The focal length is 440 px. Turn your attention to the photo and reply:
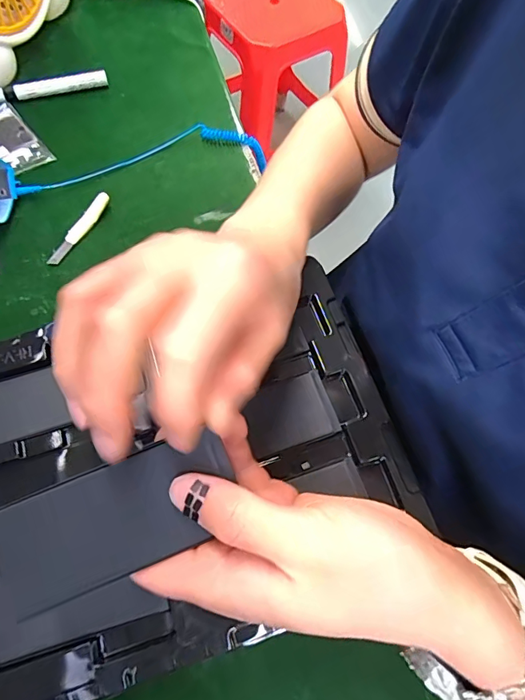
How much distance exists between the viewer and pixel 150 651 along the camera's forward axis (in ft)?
0.778

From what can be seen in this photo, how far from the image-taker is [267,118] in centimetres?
107.6

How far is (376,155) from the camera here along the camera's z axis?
1.258ft

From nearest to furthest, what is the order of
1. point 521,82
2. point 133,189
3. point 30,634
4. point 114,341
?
point 114,341 < point 521,82 < point 30,634 < point 133,189

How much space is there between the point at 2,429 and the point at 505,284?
0.966 ft

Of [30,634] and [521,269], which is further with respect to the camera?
[30,634]

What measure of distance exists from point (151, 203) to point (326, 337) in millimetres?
248

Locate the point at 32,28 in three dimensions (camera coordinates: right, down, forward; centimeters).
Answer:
(-26.5, -37.2, 47.8)

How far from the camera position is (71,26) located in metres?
0.517

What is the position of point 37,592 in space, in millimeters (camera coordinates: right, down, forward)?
(-128, 136, 248)

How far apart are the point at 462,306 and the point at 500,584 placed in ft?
0.415

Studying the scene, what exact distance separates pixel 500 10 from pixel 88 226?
35.0cm

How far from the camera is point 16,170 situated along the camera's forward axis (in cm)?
42.6

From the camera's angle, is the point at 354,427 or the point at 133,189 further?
the point at 133,189

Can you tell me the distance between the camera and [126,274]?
166 mm

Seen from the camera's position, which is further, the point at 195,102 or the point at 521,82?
the point at 195,102

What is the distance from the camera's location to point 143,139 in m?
0.475

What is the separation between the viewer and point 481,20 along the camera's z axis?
21.1 centimetres

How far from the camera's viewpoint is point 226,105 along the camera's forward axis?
19.89 inches

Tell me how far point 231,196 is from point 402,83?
19.9cm

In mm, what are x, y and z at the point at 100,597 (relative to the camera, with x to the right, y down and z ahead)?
(-91, 137, 247)

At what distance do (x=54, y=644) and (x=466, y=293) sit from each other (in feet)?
0.919

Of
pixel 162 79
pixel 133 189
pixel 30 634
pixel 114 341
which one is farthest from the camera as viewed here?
pixel 162 79
